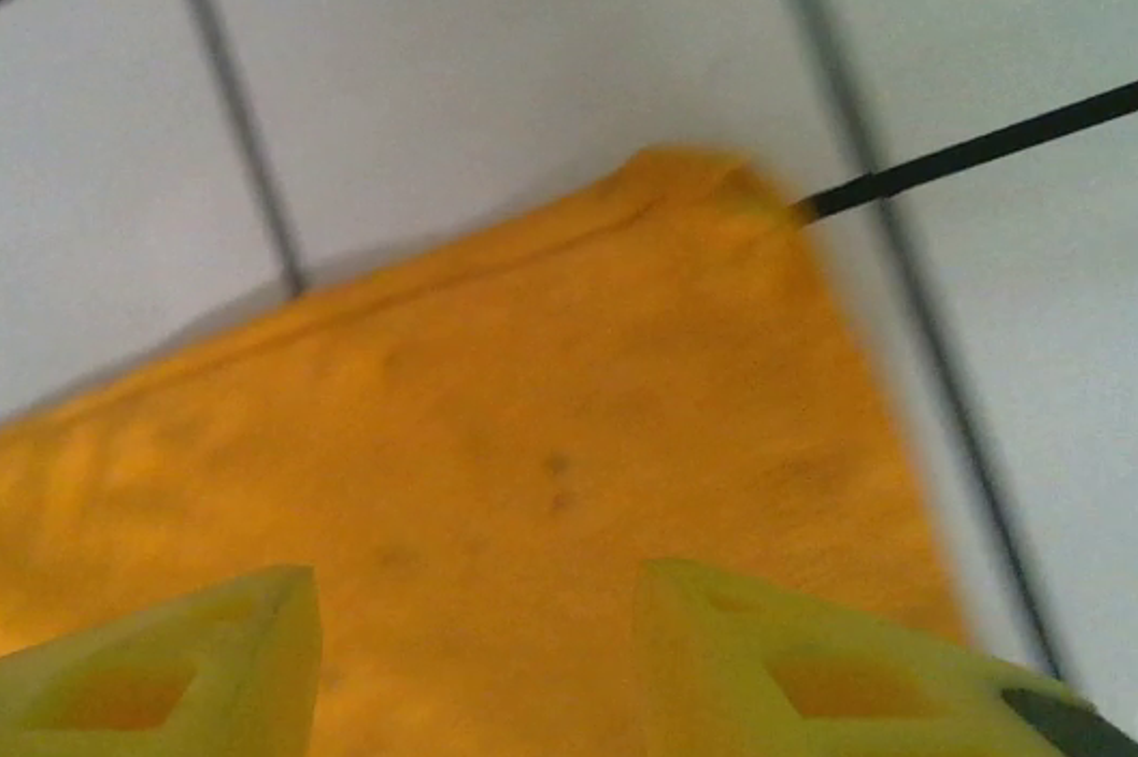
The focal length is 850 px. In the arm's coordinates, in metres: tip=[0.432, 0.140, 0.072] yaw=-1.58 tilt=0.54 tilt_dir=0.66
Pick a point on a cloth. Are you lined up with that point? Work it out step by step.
Cloth: pixel (618, 379)
Going straight down, the gripper lands at: (587, 477)
Gap right in the picture ≈ 0.005 m
Gap up in the picture ≈ 0.017 m
Picture right, in the arm's axes = (cos(yaw), sin(yaw)) = (cos(-1.58), sin(-1.58)) = (-0.009, -1.000)
Picture up, in the arm's axes = (-sin(yaw), cos(yaw)) = (1.000, -0.009)
Move = gap right × picture right + gap up × picture up = 0.005 × (-0.009, -1.000) + 0.017 × (1.000, -0.009) = (0.017, -0.005) m
Target = tip + move = (0.432, 0.140) + (0.017, -0.005) = (0.449, 0.135) m
Length of the move = √(0.017² + (-0.005)²) = 0.018 m
Lined up (within 0.02 m)? 0.018 < 0.02, so yes
